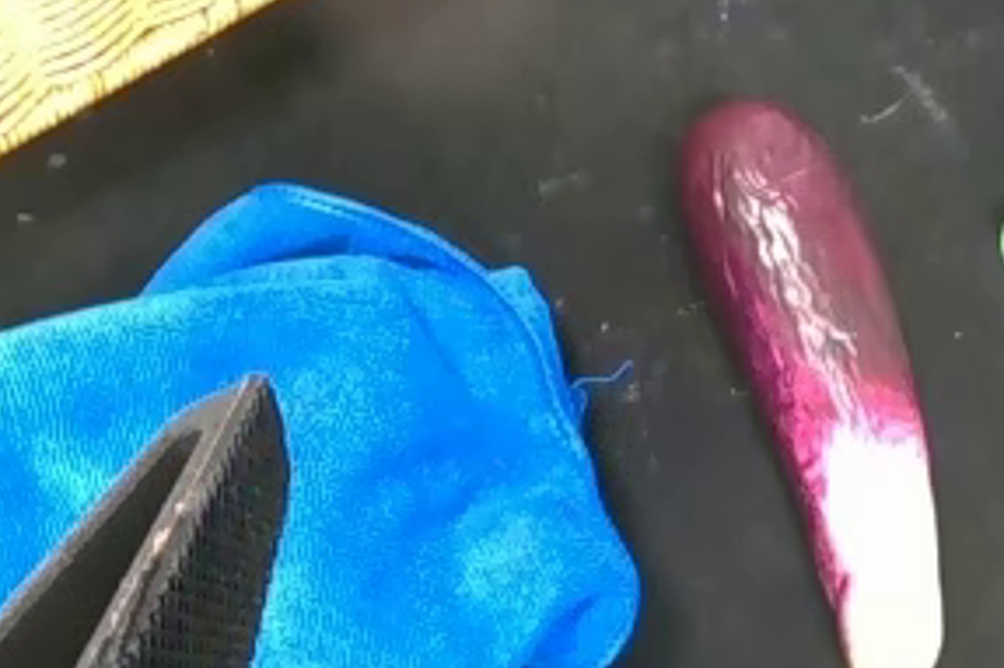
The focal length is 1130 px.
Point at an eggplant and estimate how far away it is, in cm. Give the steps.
Pixel: (778, 232)
Edges: (730, 107), (934, 662)
Size in pixels = √((934 - 730)² + (662 - 107)²) = 591 px
Physical size ≈ 15.0 cm
Distance from the camera = focal length × physical size / size in pixels = 1130 × 15.0 / 591 = 28.7 cm
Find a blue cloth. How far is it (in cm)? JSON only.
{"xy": [449, 589], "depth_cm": 23.5}
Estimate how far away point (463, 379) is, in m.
0.264
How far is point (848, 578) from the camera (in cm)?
27.6
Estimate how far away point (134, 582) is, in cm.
8.8
